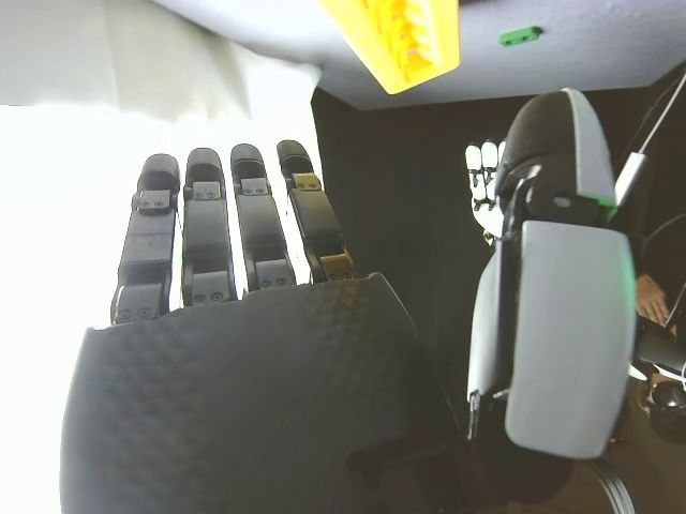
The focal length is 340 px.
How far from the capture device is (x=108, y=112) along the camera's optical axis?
35.3cm

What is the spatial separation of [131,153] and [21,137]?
9.8cm

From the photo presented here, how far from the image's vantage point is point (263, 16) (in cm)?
42.2

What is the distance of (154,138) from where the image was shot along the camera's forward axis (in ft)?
1.30

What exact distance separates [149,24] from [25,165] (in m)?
0.21

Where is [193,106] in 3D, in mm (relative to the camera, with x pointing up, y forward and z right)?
(219, 432, -195)

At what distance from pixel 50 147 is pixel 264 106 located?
0.29 meters

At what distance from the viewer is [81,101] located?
33.2cm

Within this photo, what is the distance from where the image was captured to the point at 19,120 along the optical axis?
303 mm

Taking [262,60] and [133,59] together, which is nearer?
[133,59]

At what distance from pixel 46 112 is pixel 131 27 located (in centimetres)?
13.8

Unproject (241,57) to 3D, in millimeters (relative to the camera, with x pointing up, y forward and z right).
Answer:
(325, 495, -153)

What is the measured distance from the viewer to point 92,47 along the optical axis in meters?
0.33

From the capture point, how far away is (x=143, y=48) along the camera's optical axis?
37.3 cm

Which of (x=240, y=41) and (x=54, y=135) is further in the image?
(x=240, y=41)

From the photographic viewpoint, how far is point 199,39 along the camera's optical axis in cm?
43.6

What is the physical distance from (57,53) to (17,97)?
6.0 centimetres

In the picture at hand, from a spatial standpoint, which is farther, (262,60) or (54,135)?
(262,60)

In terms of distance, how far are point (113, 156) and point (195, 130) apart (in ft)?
0.36

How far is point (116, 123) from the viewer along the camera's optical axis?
1.184ft

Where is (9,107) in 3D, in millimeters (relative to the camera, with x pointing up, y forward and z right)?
(158, 295, -314)
